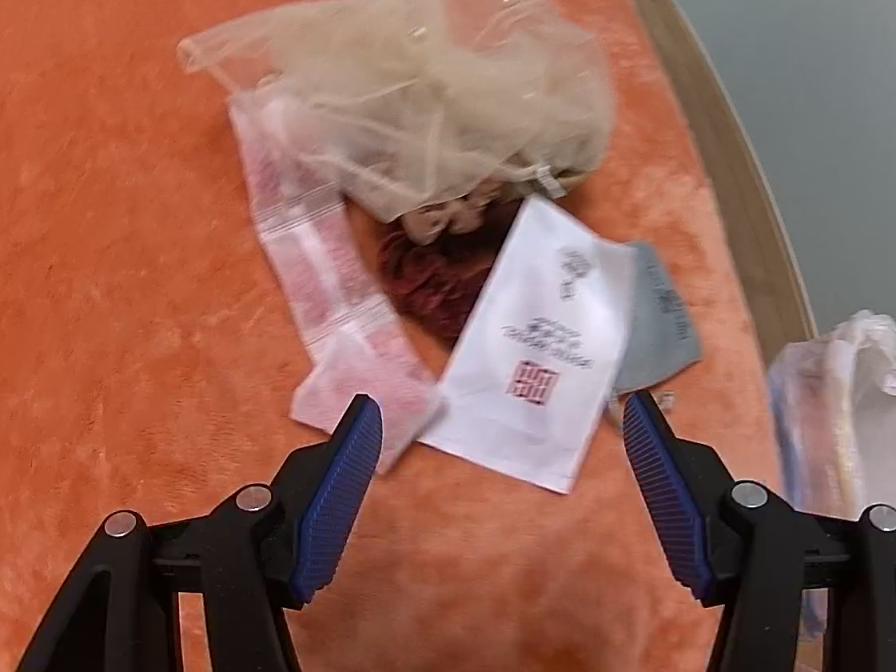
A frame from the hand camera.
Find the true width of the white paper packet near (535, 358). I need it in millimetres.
67

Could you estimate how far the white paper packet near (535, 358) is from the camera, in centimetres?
19.9

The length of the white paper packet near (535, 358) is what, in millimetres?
110

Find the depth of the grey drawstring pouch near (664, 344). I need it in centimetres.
23.9

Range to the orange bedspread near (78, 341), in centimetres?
14.8

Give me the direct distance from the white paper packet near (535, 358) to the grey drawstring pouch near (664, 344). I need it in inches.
3.2

